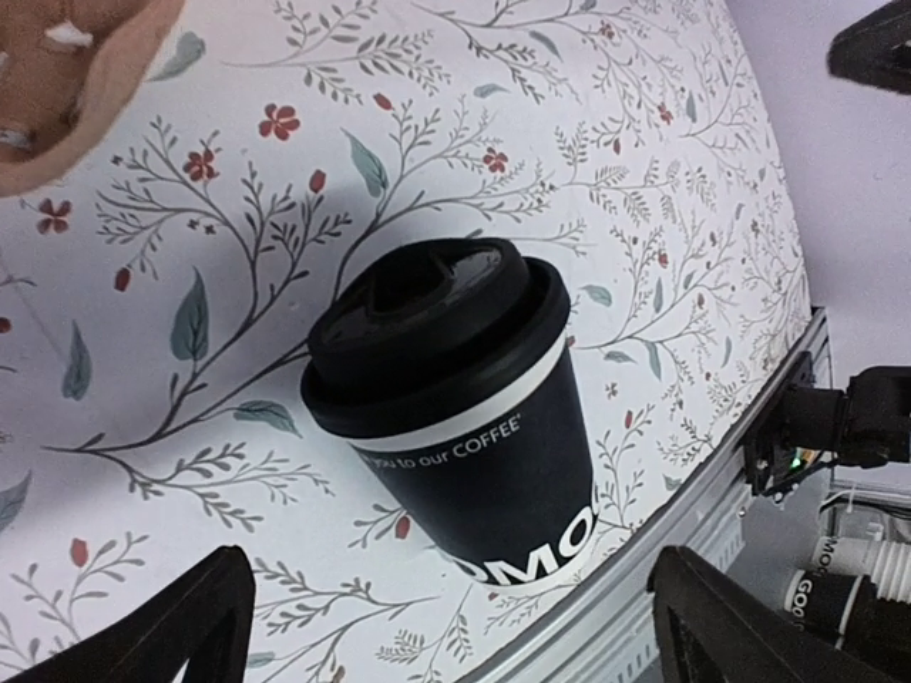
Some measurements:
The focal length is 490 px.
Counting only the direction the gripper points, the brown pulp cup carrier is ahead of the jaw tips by 3.4 in.
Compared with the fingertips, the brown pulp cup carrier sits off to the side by 5.5 in left.
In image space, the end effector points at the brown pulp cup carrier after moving up.
